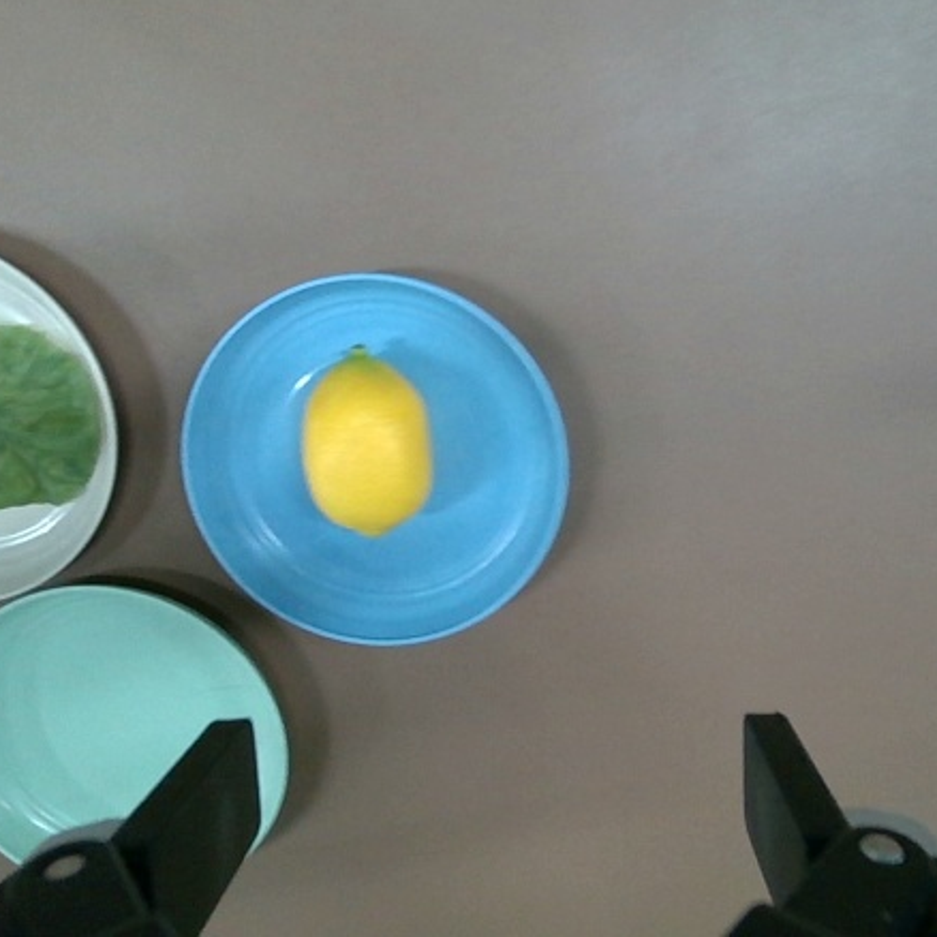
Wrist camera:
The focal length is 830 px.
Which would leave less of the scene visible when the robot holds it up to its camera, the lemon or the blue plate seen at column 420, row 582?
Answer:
The blue plate.
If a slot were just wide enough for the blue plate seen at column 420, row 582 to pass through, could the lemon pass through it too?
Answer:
Yes.
